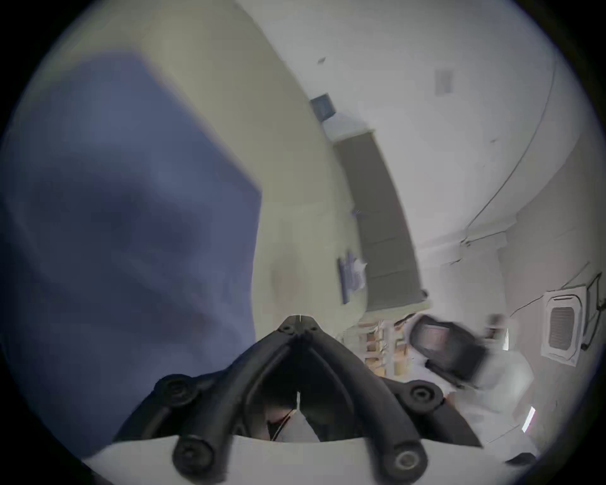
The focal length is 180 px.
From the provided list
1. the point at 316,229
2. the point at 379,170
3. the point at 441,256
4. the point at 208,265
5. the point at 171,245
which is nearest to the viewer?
the point at 171,245

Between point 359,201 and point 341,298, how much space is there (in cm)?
59.9

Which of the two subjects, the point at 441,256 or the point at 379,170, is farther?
the point at 441,256

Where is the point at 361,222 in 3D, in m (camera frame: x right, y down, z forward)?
(0.305, -0.109, 0.900)

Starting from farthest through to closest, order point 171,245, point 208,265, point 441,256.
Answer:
point 441,256, point 208,265, point 171,245

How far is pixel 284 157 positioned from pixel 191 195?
0.246 metres

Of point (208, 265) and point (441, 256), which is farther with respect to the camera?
point (441, 256)

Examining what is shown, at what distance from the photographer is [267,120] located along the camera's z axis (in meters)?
0.290

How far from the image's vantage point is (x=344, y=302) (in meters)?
0.546

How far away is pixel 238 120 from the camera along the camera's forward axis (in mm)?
204

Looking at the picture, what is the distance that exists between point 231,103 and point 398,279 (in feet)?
2.886

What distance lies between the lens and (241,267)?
0.184 m

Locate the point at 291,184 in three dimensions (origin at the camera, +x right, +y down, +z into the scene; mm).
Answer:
(-23, -114, 338)

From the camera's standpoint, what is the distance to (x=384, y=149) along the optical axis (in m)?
1.297

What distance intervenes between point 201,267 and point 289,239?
0.174 m

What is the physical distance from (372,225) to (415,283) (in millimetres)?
361

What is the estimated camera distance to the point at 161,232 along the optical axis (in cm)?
10.5

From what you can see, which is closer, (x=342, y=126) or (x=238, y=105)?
(x=238, y=105)

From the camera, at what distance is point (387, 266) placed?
0.800 meters

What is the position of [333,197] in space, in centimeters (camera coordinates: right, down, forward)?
(11.4, -17.7, 66.8)

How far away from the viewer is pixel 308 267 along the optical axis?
1.137ft

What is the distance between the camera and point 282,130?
347 millimetres

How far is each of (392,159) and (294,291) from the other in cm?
162.5
